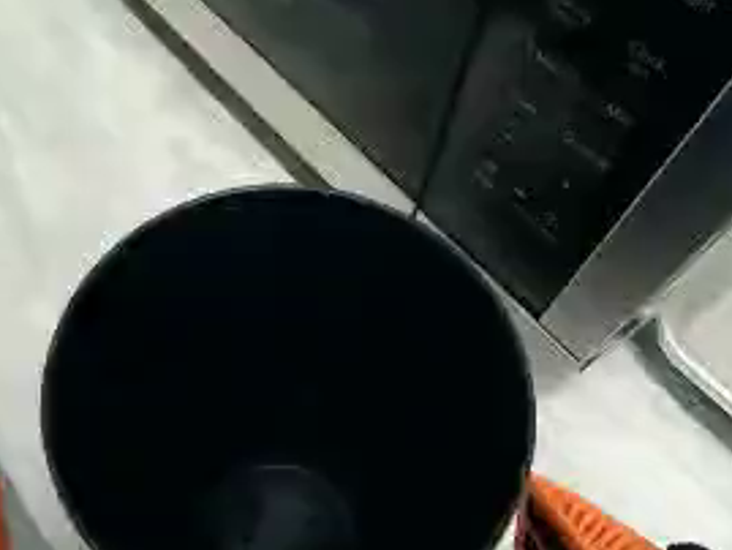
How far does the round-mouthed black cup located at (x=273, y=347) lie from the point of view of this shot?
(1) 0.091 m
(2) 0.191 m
(2) 0.191 m
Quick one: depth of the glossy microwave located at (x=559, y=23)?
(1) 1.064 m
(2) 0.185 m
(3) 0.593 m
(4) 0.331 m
(2) 0.185 m
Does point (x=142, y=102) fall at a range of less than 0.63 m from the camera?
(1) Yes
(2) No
(1) Yes
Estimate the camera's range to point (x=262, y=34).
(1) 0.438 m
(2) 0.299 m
(2) 0.299 m
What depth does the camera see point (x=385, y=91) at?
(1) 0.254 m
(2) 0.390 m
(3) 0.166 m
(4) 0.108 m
(1) 0.254 m
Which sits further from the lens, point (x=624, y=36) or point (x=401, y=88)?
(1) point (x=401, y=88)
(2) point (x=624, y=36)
(1) point (x=401, y=88)
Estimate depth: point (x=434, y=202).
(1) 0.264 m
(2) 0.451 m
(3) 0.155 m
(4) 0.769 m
(1) 0.264 m
